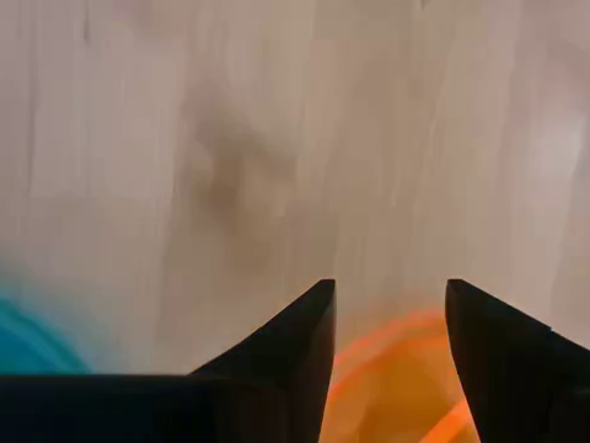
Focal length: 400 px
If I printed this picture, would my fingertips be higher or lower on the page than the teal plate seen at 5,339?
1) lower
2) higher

2

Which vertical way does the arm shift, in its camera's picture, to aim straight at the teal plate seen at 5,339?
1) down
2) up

1

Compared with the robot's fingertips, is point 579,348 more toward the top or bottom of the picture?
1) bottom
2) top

1

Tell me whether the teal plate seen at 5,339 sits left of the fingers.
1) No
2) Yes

2

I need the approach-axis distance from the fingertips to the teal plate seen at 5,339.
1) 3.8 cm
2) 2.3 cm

2

